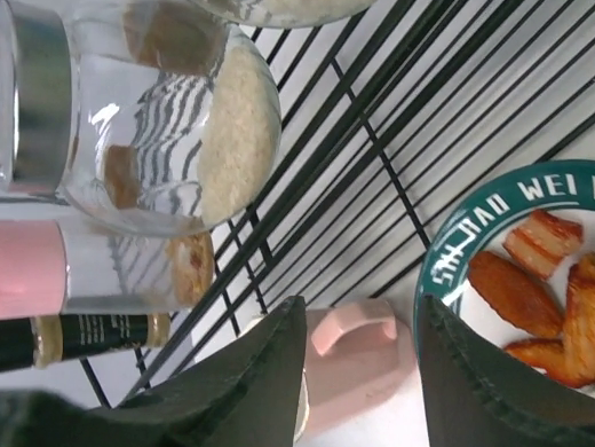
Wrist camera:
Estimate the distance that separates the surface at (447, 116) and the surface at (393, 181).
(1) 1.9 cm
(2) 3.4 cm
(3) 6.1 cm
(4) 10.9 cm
(3) 6.1 cm
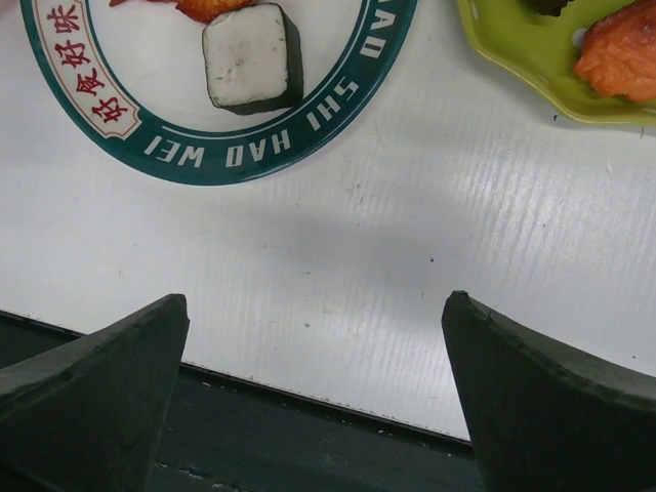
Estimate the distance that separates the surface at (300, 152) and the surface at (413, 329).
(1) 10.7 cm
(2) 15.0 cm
(1) 10.7 cm
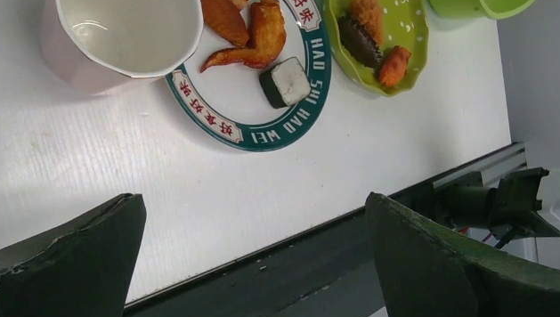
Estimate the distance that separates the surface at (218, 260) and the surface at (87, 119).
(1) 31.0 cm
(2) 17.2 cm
(2) 17.2 cm
